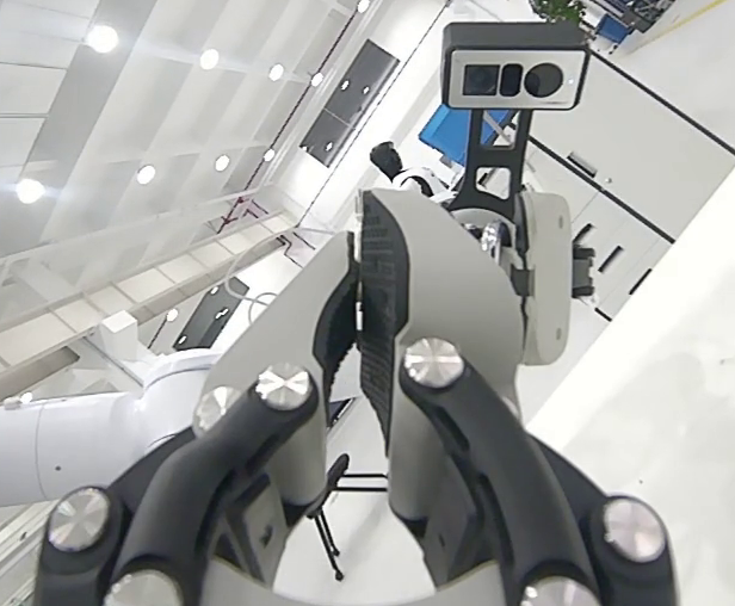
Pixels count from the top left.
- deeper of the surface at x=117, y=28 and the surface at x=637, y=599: surface at x=117, y=28
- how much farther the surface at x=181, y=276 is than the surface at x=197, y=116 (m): 1.02
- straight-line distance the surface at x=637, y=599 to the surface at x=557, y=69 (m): 0.25
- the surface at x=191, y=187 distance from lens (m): 5.83
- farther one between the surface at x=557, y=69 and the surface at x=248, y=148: surface at x=248, y=148
